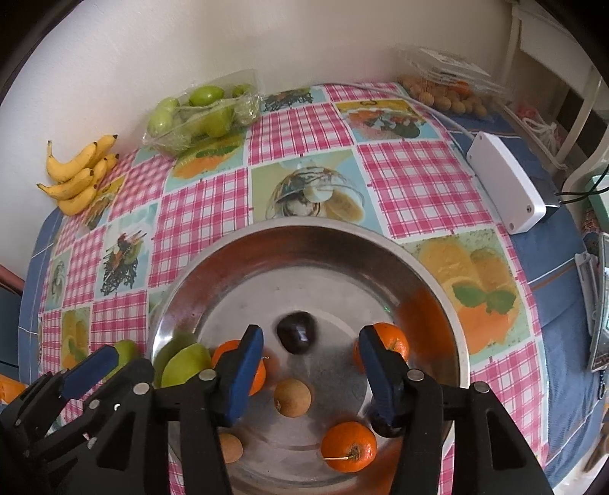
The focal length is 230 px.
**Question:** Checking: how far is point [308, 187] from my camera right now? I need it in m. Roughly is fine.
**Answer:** 0.22 m

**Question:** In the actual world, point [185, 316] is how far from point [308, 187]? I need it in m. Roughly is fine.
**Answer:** 0.16 m

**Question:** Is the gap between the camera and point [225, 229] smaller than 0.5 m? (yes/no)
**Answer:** Yes

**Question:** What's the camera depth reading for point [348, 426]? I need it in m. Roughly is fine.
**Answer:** 0.12 m

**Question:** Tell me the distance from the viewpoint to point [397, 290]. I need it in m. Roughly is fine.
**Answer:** 0.16 m

